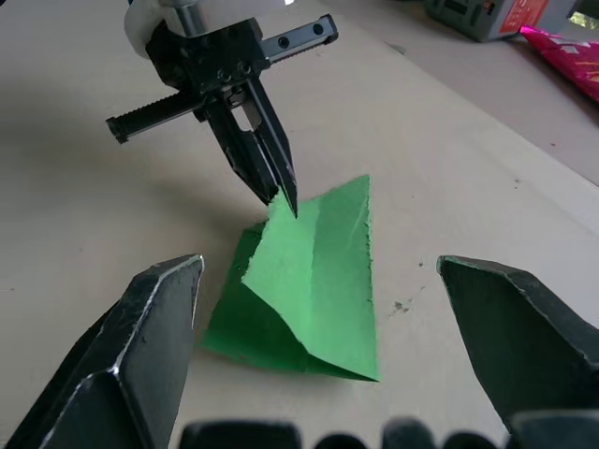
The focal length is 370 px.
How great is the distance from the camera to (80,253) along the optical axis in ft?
0.60

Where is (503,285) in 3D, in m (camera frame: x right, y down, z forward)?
(0.043, 0.013, 0.077)

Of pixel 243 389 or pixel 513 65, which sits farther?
pixel 513 65

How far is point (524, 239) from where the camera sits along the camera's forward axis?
0.22 meters

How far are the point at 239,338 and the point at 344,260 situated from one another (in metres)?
0.07

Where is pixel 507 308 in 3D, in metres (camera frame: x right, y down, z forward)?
(0.042, 0.018, 0.074)

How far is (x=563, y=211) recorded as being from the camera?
244mm

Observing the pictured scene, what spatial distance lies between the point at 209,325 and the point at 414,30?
429 mm

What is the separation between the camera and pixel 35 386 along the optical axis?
0.464ft

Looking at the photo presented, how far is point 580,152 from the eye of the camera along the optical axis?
29.9 centimetres

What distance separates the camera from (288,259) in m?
0.17

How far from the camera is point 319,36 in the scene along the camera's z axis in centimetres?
18.4

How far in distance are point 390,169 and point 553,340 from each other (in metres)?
0.20

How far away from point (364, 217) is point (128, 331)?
6.62 inches

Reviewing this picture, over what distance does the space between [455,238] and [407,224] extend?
29mm

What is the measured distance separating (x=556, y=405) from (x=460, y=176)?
21.4 cm

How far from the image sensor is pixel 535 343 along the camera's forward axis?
0.07 meters

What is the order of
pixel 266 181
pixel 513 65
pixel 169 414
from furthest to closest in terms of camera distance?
pixel 513 65
pixel 266 181
pixel 169 414

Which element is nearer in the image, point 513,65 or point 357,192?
point 357,192

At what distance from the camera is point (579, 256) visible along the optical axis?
0.22m

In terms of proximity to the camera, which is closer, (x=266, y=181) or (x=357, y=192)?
(x=266, y=181)

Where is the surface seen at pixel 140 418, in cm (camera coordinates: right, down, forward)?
(-2.8, 3.4, 6.3)

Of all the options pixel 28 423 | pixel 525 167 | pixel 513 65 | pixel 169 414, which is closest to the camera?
pixel 28 423
